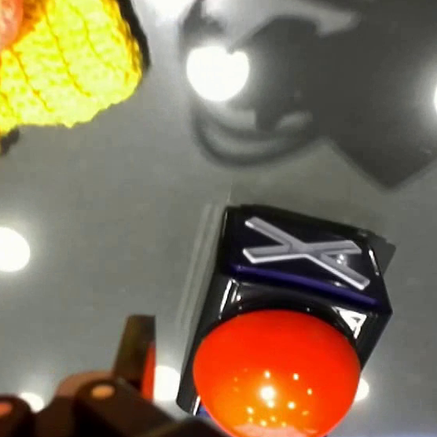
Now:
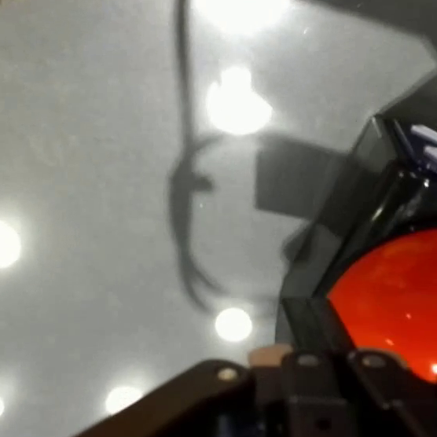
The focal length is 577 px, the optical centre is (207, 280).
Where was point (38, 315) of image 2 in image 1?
[27, 382]
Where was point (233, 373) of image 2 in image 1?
on the gripper
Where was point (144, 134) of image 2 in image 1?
[71, 248]
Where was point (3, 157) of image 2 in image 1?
out of view
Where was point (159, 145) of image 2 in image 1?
[84, 254]
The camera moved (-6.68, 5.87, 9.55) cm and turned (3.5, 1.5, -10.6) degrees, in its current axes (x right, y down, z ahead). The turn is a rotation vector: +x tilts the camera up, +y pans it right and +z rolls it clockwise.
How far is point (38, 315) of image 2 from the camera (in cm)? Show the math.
Match in image 1: (27, 382)
Lens distortion: small
With the camera's turn undone = (27, 382) rotated by (-3.5, -1.5, 10.6) degrees = (-11, 382)
Disparity in y = 382 - 315 = 67 px
Pixels from centre = 382 - 280 = 102 px
Depth = (focal length * move down - pixels from centre * move ahead) / disparity = (577 * 5.87 - 102 * 9.55) / 67 = (3386.99 - 974.1) / 67 = 2412.89 / 67 = 36.0 cm
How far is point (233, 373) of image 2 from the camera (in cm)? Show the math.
Match in image 1: it moves with the camera, so can't triangulate
Depth ~ 12.1 cm
